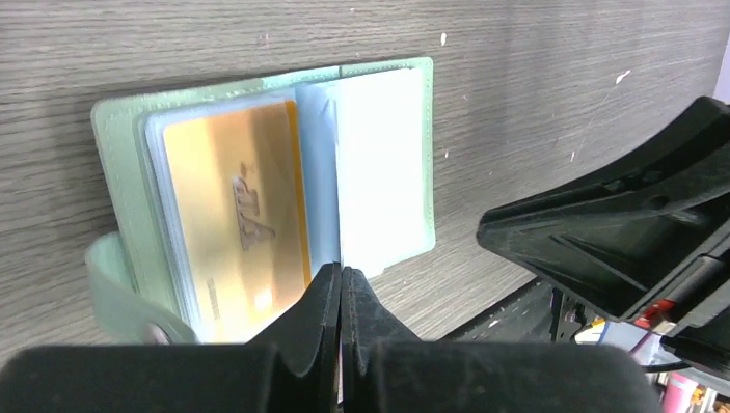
Is the surface at <91, 131> more in the foreground than the gold-orange card seen at <233, 218>?
A: Yes B: No
A: Yes
Is the surface at <602, 276> more in the foreground than the surface at <352, 341>?
A: Yes B: No
B: No
Is the surface at <426, 305> more in the foreground than the surface at <679, 11>?
A: Yes B: No
A: Yes
Is the surface at <684, 74> more in the foreground than the surface at <713, 254>?
A: Yes B: No
B: No
Determine the distance from the surface at <684, 74> to the gold-orange card seen at <233, 218>.
A: 52 centimeters B: 80 centimeters
A: 52 centimeters
How distant is the surface at <426, 305> from the surface at <91, 131>?
A: 45 centimeters B: 21 centimeters
B: 21 centimeters
Measure the straight-line distance from the surface at <352, 341> to the surface at <602, 276>.
A: 9 centimeters B: 19 centimeters
B: 19 centimeters
